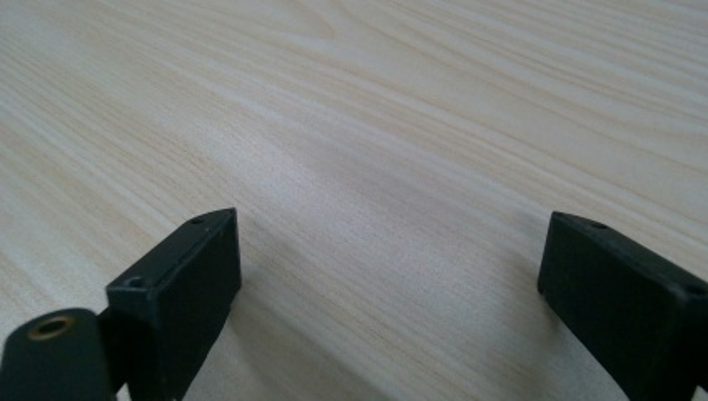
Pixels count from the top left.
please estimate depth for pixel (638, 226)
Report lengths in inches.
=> It's roughly 4.4 in from the lens.
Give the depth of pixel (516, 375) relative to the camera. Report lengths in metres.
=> Maybe 0.091 m.
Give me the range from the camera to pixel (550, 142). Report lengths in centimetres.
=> Maybe 12.6 cm.
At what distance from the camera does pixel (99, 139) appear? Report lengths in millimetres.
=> Its depth is about 127 mm.
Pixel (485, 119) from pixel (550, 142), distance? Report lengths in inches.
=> That's roughly 0.9 in.
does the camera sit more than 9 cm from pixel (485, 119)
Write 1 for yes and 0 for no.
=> 1
